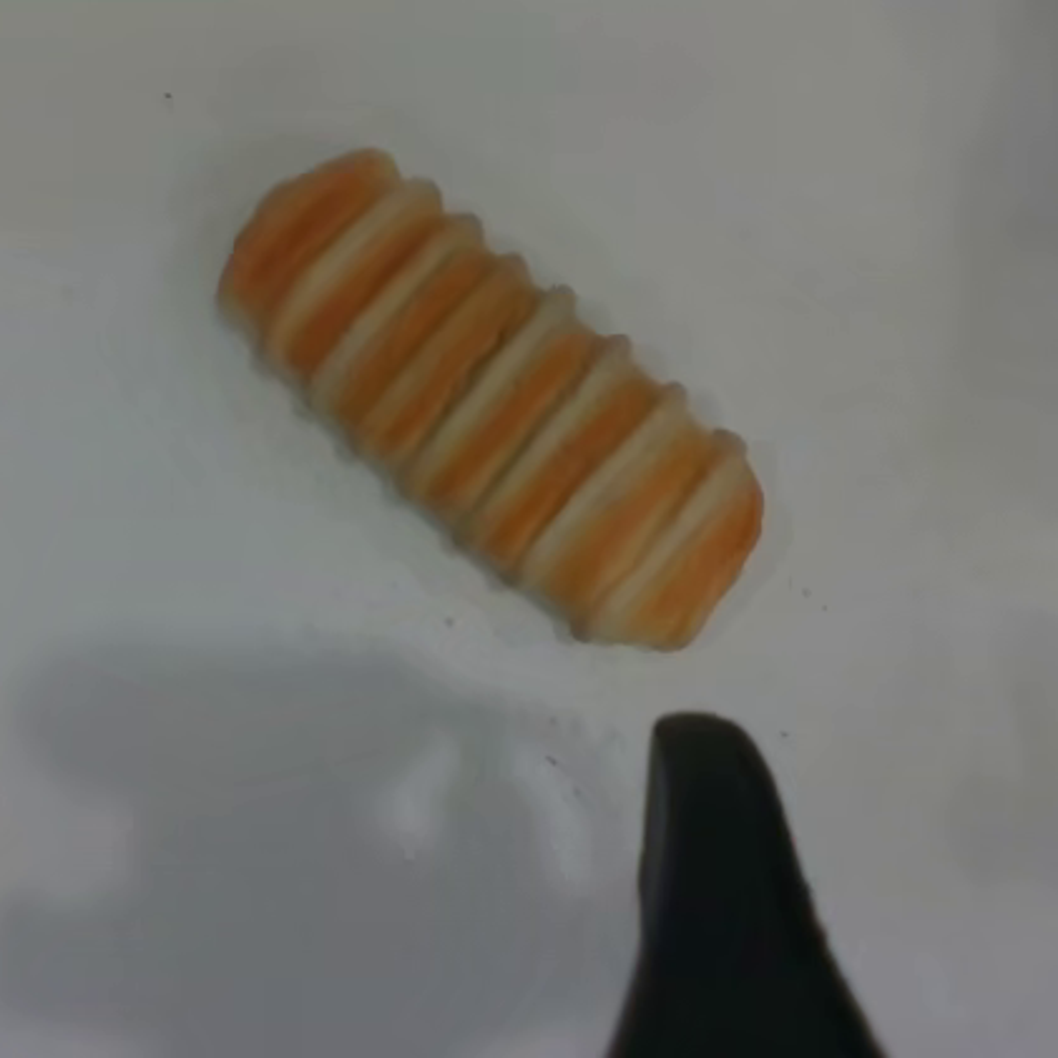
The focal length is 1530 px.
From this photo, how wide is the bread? Just about 5.6 cm.
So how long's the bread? around 13.1 cm
